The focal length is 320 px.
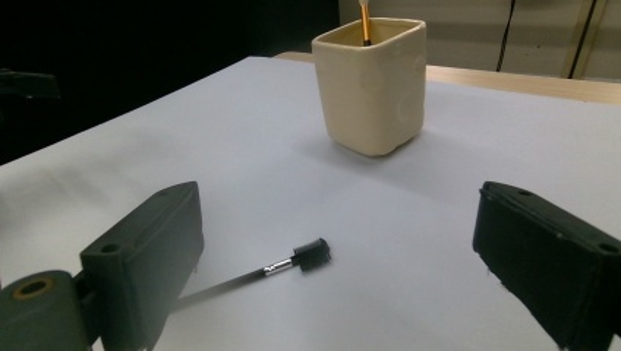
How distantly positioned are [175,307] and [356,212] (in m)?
0.151

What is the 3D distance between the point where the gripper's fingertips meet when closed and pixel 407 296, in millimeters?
119

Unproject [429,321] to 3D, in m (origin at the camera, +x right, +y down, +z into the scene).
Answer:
(0.069, 0.084, 0.181)

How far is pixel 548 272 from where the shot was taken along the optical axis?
0.225 feet

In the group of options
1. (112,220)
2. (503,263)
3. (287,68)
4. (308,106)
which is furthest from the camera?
(287,68)

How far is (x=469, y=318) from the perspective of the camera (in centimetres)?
17.8

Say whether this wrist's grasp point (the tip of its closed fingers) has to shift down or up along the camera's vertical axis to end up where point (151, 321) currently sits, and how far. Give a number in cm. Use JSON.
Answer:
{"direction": "down", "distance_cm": 2.2}

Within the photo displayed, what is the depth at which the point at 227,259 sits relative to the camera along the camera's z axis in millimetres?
247

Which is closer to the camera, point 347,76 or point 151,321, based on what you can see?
point 151,321

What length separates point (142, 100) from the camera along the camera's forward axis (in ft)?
2.730

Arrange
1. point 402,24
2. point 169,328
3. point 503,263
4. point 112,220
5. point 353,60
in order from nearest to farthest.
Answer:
1. point 503,263
2. point 169,328
3. point 353,60
4. point 402,24
5. point 112,220

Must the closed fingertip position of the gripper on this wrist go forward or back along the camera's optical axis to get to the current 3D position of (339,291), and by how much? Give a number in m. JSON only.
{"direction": "forward", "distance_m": 0.095}

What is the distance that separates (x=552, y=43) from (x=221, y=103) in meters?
1.270

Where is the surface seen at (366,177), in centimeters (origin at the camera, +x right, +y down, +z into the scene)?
(5.3, 0.3, 29.4)

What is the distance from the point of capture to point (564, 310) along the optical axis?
6.6 cm

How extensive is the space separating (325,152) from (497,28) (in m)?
1.272

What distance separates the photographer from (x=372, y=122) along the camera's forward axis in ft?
0.926

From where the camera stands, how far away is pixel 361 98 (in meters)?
0.272

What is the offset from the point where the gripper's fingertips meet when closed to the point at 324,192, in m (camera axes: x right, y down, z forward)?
(0.004, 0.010, 0.176)

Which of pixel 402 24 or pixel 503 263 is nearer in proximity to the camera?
pixel 503 263

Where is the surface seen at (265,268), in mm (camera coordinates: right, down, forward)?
(-32, 68, 230)

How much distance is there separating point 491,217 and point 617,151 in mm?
269

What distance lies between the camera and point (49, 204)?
36.4cm

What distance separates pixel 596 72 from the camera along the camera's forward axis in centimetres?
112.6

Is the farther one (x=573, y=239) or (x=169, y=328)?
(x=169, y=328)

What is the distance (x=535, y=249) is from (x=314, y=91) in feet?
1.417

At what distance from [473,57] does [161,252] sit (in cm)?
156.9
